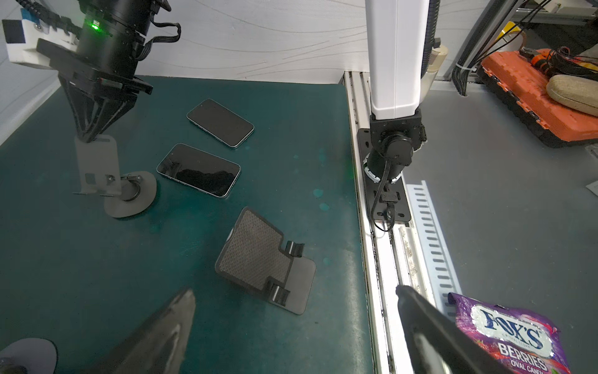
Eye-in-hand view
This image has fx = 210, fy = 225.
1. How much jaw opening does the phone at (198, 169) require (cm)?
Maybe 7.1 centimetres.
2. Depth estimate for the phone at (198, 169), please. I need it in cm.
About 39.4 centimetres from the camera.
